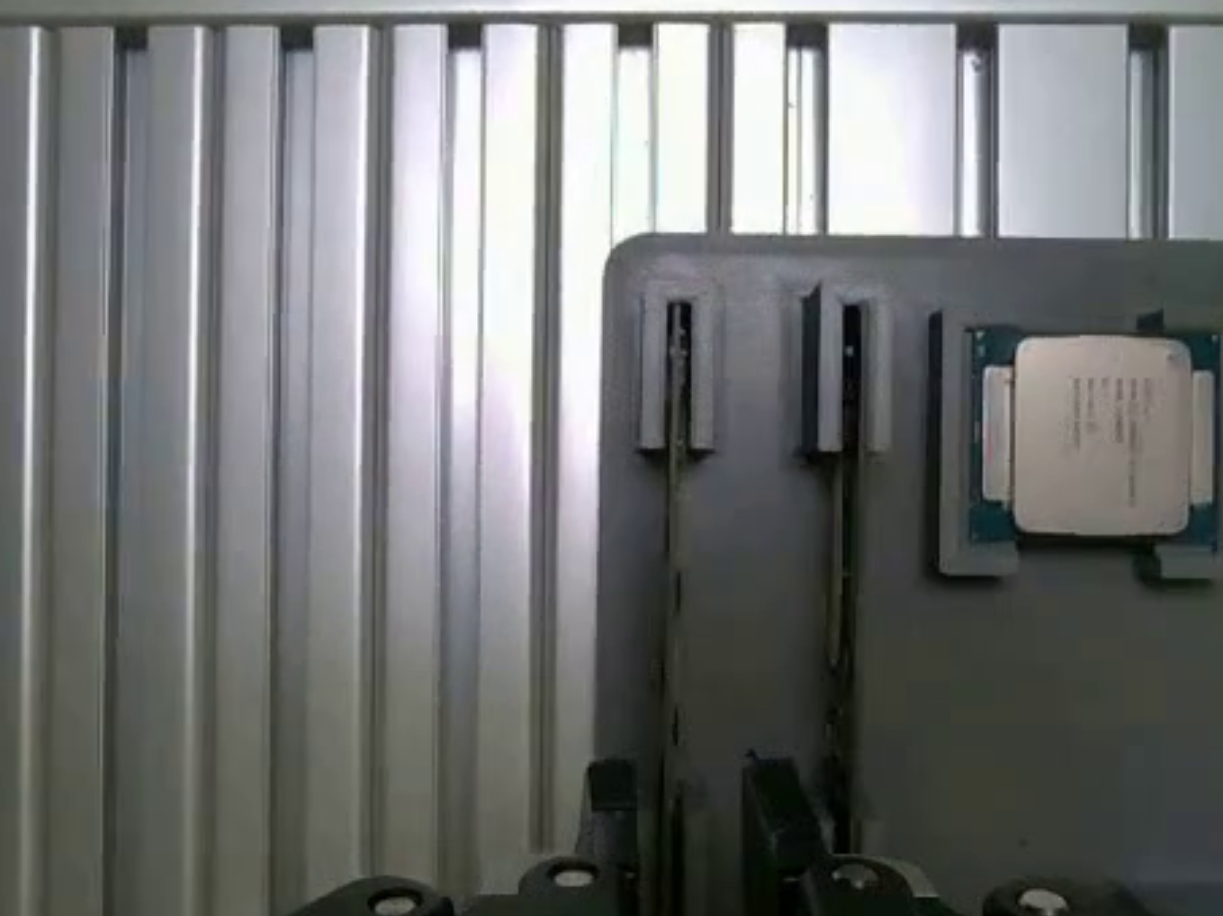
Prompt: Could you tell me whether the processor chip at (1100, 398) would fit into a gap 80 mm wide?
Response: yes

